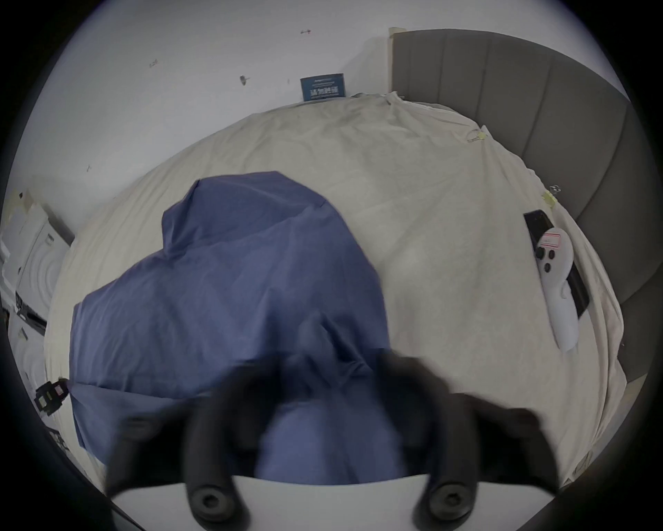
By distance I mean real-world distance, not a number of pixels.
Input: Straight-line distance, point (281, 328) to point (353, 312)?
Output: 0.070 meters
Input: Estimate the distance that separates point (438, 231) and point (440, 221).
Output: 0.015 meters
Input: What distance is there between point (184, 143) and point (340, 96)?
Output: 0.711 meters
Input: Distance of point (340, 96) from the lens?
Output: 0.627 meters
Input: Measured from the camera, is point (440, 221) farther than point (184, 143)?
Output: No
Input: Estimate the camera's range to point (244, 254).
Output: 0.186 meters
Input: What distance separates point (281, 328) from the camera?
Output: 0.175 meters
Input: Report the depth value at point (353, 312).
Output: 0.176 meters
